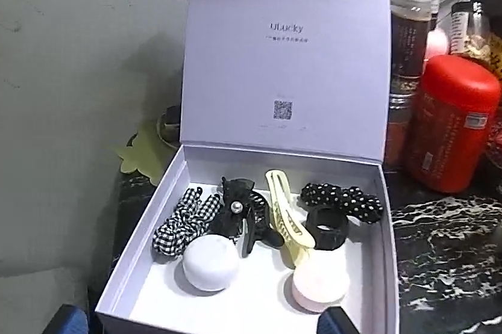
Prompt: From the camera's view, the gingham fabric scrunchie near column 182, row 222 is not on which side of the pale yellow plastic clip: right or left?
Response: right

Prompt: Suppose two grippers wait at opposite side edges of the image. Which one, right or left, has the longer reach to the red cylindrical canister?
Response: left

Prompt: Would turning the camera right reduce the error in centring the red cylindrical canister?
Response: yes

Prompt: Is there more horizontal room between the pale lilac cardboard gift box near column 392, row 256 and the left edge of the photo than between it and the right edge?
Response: yes

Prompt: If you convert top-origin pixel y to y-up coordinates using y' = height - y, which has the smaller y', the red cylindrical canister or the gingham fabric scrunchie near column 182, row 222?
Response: the gingham fabric scrunchie

